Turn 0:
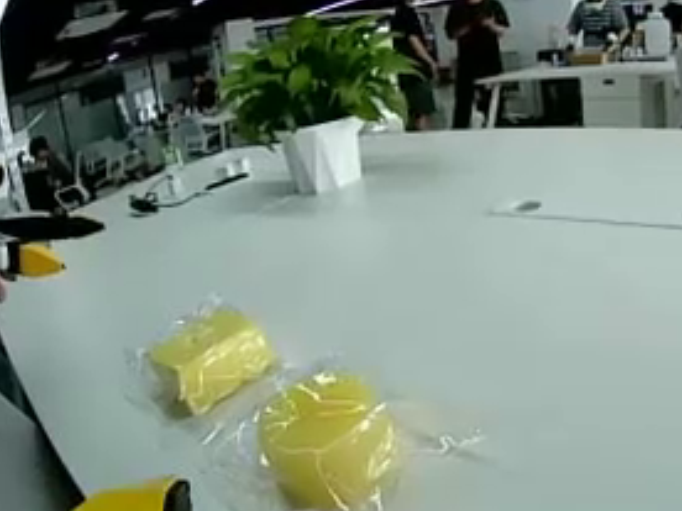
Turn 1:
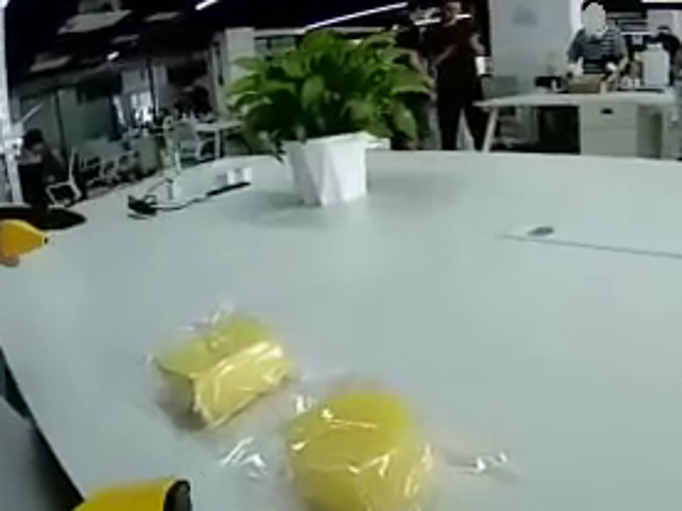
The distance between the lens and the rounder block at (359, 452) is 25.9 cm.
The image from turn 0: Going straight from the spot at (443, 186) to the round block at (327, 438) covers 64.8 cm.
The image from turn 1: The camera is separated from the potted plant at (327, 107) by 90.1 cm.
